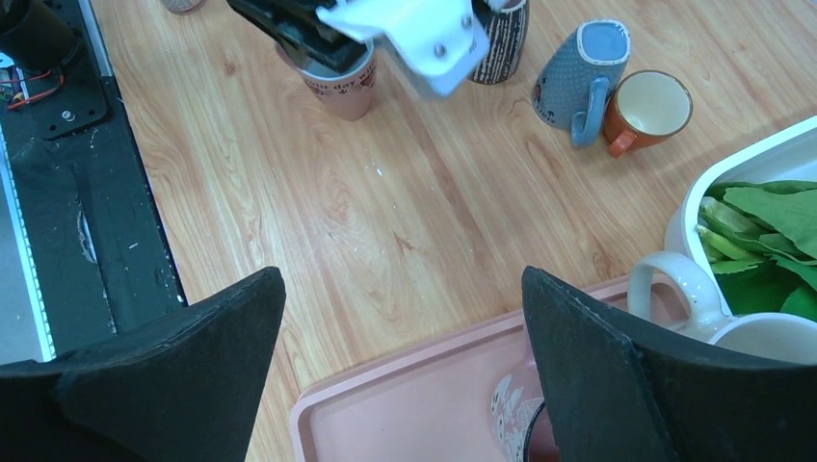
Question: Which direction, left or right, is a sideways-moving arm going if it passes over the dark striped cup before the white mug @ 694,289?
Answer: Right.

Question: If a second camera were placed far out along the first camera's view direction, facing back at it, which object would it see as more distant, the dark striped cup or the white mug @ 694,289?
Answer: The white mug.

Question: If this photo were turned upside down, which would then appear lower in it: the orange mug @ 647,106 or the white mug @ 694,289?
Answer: The orange mug.

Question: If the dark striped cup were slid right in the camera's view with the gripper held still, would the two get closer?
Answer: No.

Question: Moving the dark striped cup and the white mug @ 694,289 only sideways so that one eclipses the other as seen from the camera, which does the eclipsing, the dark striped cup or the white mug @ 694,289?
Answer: The white mug.

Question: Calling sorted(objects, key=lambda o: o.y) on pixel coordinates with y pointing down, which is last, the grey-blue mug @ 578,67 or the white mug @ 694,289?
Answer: The white mug.

